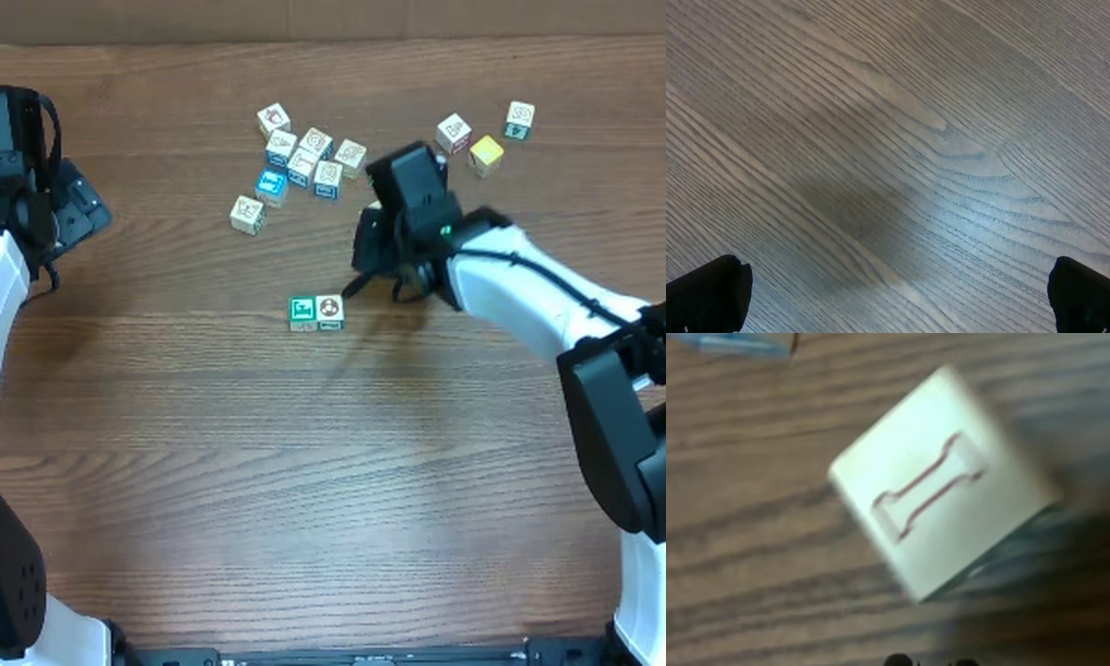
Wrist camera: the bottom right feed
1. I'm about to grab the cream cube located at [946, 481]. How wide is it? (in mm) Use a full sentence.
Edge to edge, the cream cube located at [946, 481] spans 30 millimeters.
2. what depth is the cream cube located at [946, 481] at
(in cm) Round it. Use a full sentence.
The range from the camera to the cream cube located at [946, 481] is 10 centimeters.
